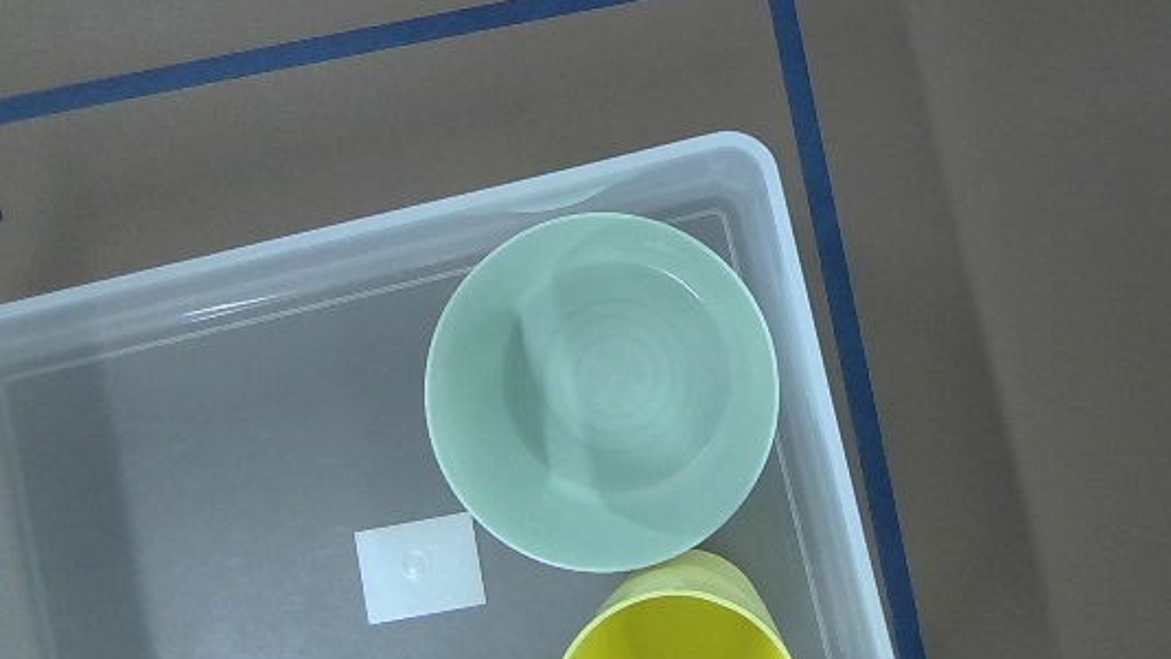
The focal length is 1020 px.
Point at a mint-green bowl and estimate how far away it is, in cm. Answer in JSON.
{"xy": [600, 388], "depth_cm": 38.4}
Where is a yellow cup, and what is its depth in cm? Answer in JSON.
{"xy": [683, 642], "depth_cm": 37.5}
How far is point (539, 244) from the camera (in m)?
0.369
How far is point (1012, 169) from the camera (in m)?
0.390
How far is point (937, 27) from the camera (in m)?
0.394
